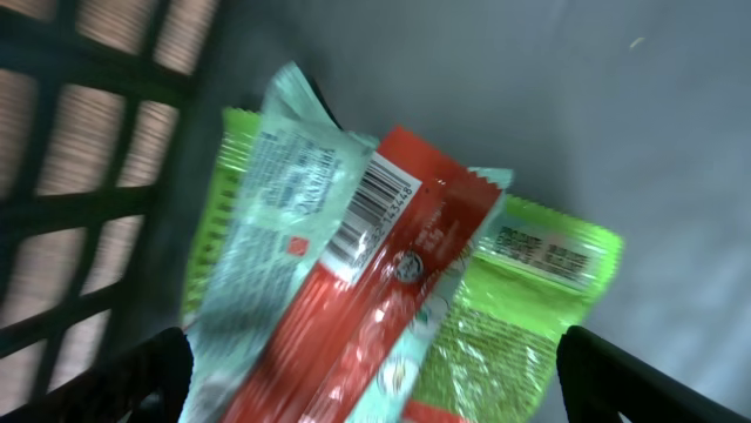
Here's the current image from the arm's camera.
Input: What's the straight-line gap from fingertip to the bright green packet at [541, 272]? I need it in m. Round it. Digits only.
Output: 0.07
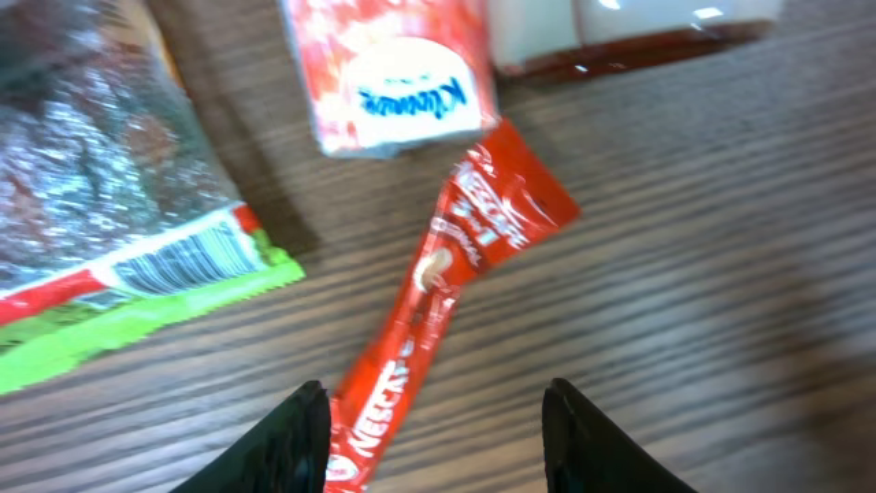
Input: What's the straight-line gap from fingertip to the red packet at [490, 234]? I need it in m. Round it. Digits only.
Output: 0.06
